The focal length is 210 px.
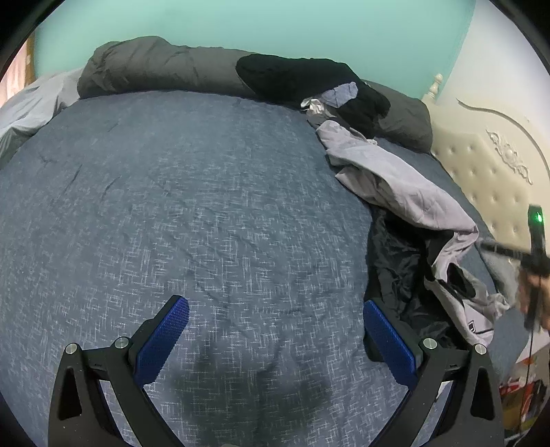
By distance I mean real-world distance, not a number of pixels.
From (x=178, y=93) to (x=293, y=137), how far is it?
0.51m

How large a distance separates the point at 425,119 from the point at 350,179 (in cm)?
89.7

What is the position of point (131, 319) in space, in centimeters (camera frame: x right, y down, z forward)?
(-17.0, 10.3, 19.2)

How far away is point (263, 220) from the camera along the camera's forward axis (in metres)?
0.35

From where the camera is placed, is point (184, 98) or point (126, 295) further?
point (184, 98)

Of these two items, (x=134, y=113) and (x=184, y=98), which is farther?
(x=184, y=98)

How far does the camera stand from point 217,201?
34.6 centimetres

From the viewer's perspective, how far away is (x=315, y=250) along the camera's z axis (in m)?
0.34

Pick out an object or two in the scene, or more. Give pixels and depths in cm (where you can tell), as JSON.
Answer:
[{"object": "dark grey duvet", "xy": [155, 65]}, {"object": "cream tufted headboard", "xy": [488, 161]}, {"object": "dark shiny garment", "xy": [395, 261]}, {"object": "blue bedspread", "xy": [171, 193], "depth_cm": 32.8}, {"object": "pale sheet", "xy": [27, 106]}, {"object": "crumpled light grey garment", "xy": [395, 182], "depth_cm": 36.8}]

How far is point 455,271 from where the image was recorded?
339mm

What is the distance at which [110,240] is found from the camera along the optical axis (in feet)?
0.78

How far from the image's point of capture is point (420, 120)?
2.725 feet

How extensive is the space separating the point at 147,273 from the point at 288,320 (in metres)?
0.20

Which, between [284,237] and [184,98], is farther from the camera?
[184,98]

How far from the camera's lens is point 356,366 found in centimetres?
23.3

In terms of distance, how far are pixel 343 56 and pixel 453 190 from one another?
92.2 cm

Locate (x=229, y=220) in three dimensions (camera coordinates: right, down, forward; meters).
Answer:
(-0.072, -0.019, 0.326)

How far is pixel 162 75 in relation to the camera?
560 mm
